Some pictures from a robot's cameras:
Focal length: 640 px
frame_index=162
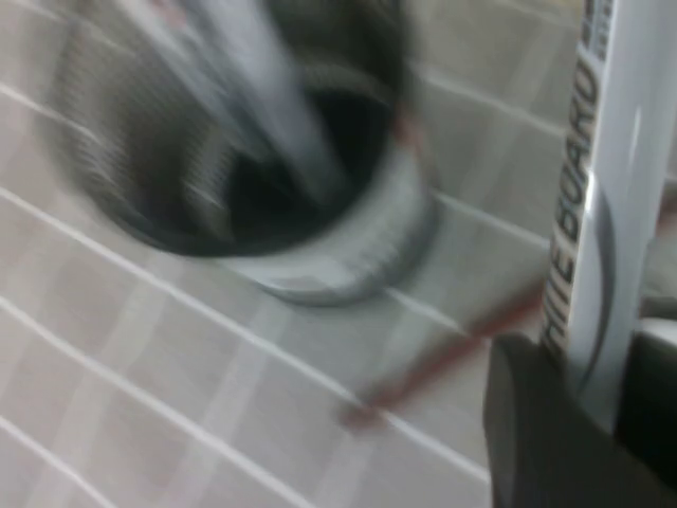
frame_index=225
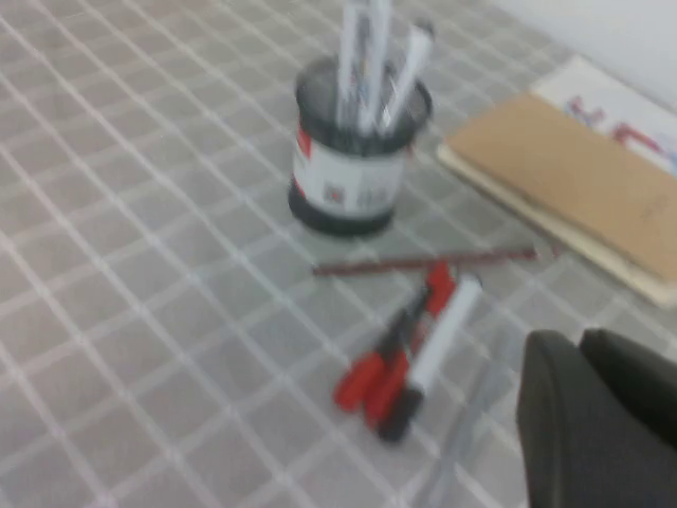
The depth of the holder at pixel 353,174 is 16.9 in.
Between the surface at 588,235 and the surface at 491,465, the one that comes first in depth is the surface at 491,465.
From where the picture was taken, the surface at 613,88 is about 25.7 in away.
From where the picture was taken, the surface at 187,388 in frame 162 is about 9.7 in away.
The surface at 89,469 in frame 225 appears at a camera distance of 13.2 in.
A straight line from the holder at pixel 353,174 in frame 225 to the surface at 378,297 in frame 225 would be 3.4 in long.
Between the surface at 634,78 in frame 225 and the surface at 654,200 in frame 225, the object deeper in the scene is the surface at 634,78 in frame 225.
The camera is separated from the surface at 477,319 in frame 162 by 8.8 in.
